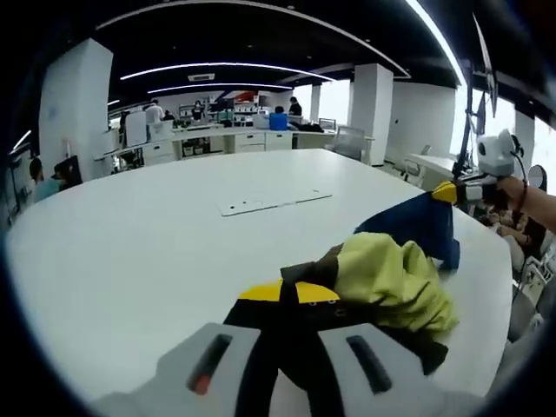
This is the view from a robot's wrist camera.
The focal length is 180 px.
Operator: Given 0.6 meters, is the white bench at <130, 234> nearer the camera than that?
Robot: yep
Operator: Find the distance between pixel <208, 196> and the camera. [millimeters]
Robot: 448 millimeters
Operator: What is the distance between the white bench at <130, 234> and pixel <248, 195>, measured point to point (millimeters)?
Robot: 306 millimeters
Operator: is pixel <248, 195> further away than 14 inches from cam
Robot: yep
